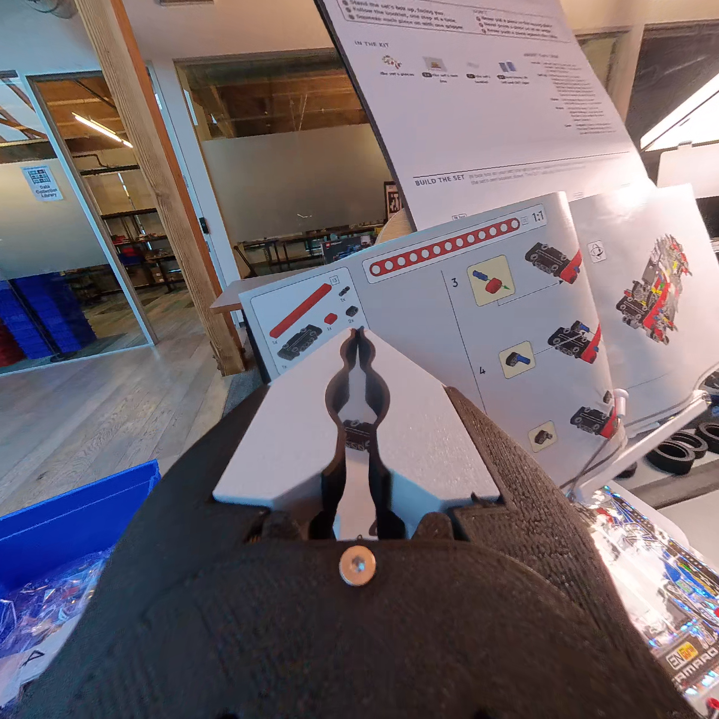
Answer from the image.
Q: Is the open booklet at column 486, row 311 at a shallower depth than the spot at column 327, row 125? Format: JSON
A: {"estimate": true}
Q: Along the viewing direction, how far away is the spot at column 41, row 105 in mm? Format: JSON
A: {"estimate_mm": 2487}
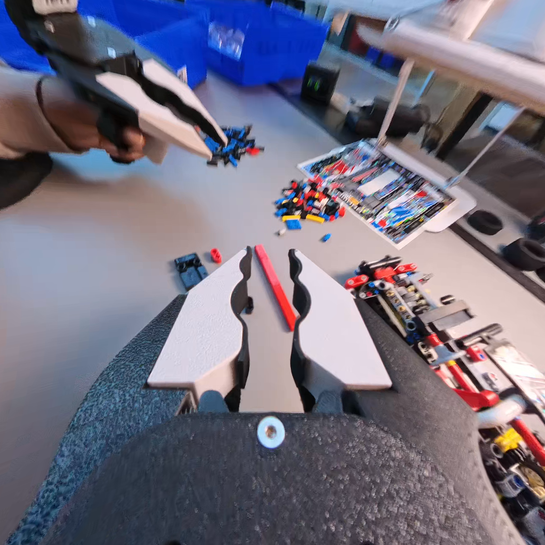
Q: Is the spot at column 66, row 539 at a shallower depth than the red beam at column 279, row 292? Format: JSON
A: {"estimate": true}
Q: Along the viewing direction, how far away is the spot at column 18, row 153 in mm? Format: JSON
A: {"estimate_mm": 253}
